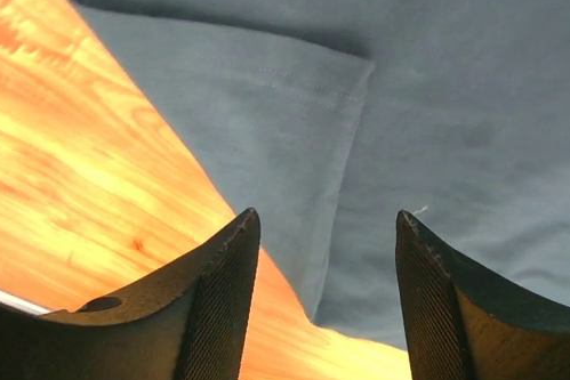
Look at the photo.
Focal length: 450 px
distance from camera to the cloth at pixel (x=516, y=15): 16.8 cm.
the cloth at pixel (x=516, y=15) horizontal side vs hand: Right.
